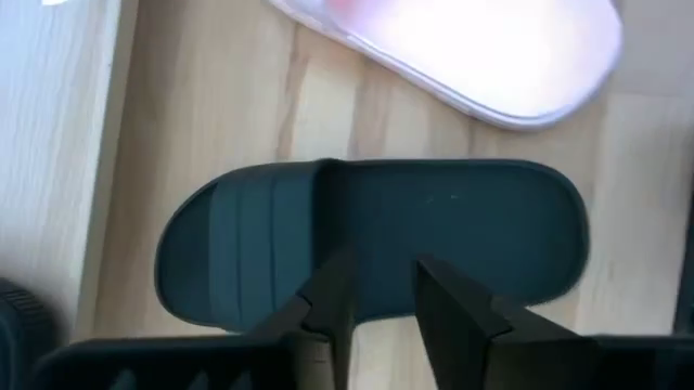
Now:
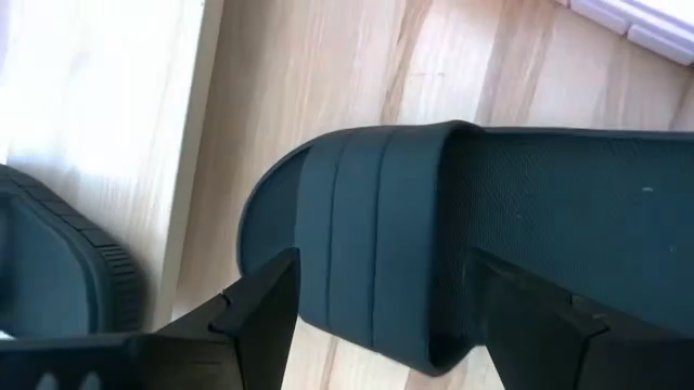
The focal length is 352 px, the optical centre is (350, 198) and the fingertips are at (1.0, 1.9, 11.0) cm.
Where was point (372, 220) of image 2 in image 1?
[271, 236]
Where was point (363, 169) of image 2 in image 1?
[261, 198]
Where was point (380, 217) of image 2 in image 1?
[276, 233]
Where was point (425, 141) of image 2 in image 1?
[305, 174]
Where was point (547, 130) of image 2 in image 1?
[388, 162]
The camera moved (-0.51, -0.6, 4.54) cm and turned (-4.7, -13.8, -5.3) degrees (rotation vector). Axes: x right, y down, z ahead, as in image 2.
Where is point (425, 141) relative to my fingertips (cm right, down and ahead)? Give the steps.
Same point in image 1: (305, 174)
Lens distortion: small
With the camera's turn undone = (305, 174) rotated by (4.7, 13.8, 5.3) degrees = (394, 145)
Disparity in x = 394 - 425 = -31 px
Pixels from centre = 394 - 350 = 44 px
Depth = (focal length · move right - pixels from centre · move ahead) / disparity = (352 · (-0.51) - 44 · 4.54) / (-31) = (-179.52 - 199.76) / (-31) = -379.28 / (-31) = 12.2 cm
Right of the camera = (x - centre x) · depth / focal length = (425 - 350) · 12.2 / 352 = 2.6 cm
Down from the camera = (y - centre y) · depth / focal length = (141 - 198) · 12.2 / 352 = -2.0 cm
Offset = (right, down, depth) - fingertips = (2.6, -2.0, 12.2) - (1.0, 1.9, 11.0) = (1.6, -3.9, 1.2) cm
If I closed now, would that point be between the fingertips? no
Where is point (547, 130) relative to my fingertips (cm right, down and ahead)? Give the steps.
Same point in image 1: (388, 162)
Lens distortion: small
With the camera's turn undone = (388, 162) rotated by (4.7, 13.8, 5.3) degrees = (484, 137)
Disparity in x = 484 - 547 = -63 px
Pixels from centre = 484 - 350 = 134 px
Depth = (focal length · move right - pixels from centre · move ahead) / disparity = (352 · (-0.51) - 134 · 4.54) / (-63) = (-179.52 - 608.36) / (-63) = -787.88 / (-63) = 12.5 cm
Right of the camera = (x - centre x) · depth / focal length = (547 - 350) · 12.5 / 352 = 7.0 cm
Down from the camera = (y - centre y) · depth / focal length = (130 - 198) · 12.5 / 352 = -2.4 cm
Offset = (right, down, depth) - fingertips = (7.0, -2.4, 12.5) - (1.0, 1.9, 11.0) = (6.0, -4.3, 1.5) cm
If I closed now, would that point be between the fingertips? no
